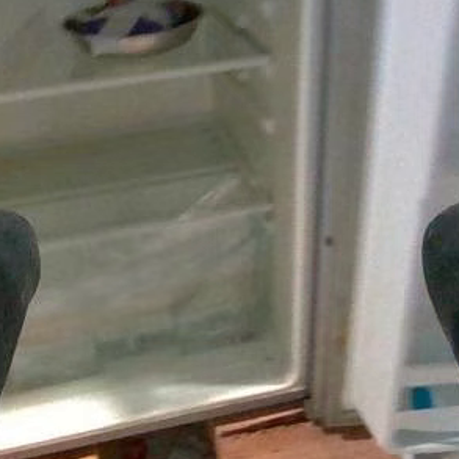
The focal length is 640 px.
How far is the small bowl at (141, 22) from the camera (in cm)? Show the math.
Real size ≈ 15.3 cm
Endpoints: (63, 25), (199, 21)
Apparent size = √((199 − 63)² + (25 − 21)²) = 136 px
Depth = focal length × real size / apparent size = 640 × 15.3 / 136 = 72.0 cm
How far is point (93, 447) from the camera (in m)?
0.828
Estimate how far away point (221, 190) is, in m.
0.762
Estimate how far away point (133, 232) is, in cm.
75.9
